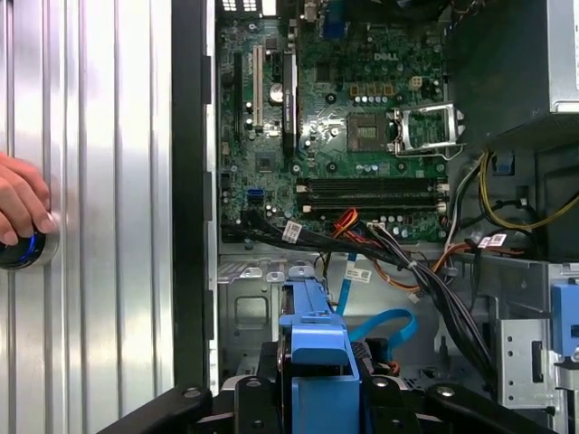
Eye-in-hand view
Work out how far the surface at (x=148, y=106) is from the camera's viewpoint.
40.2 cm
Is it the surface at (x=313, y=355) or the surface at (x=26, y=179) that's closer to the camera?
the surface at (x=313, y=355)
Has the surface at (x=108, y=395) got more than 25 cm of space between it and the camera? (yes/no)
yes
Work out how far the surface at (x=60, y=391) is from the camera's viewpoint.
39.3 cm
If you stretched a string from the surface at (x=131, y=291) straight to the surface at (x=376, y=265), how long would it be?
26.9 cm
